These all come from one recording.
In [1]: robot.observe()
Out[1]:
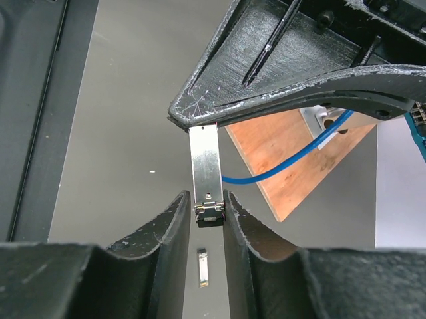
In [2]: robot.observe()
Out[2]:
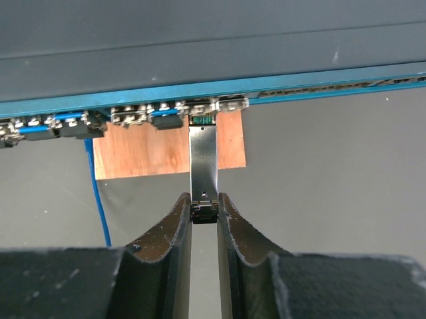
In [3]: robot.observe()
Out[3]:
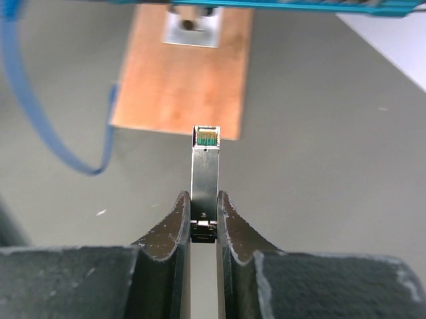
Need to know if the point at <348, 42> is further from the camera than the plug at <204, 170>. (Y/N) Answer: Y
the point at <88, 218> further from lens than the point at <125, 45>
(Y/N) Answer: N
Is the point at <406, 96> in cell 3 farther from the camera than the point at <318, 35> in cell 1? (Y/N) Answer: Y
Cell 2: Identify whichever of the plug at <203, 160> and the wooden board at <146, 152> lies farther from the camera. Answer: wooden board
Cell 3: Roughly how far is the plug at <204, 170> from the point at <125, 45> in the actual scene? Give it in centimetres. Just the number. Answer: 46.3
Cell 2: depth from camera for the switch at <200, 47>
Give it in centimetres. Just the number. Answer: 10.0
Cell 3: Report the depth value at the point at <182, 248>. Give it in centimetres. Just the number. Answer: 7.6
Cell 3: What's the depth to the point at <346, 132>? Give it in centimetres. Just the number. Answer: 46.0
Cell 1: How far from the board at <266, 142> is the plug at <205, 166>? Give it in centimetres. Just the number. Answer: 38.6
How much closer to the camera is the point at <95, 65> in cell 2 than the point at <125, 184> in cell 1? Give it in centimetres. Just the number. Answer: 28.0
